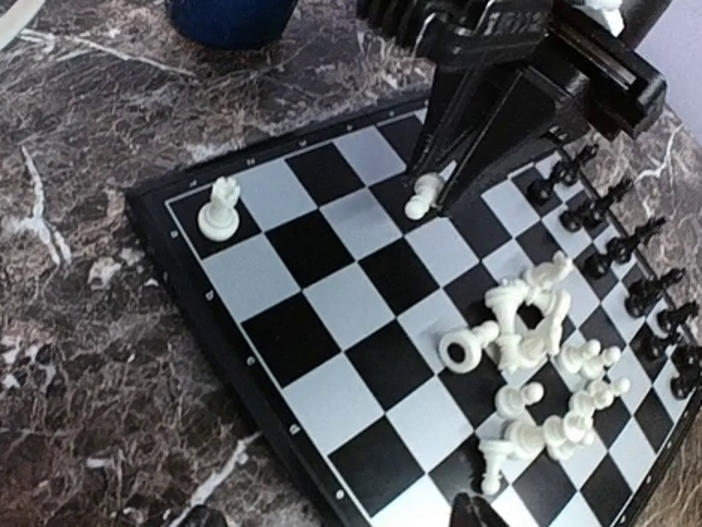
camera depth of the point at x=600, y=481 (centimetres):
23.1
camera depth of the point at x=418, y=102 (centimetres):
30.6
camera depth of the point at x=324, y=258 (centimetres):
23.1
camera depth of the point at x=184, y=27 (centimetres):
27.7
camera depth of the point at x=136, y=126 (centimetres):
24.6
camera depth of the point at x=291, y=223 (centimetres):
23.3
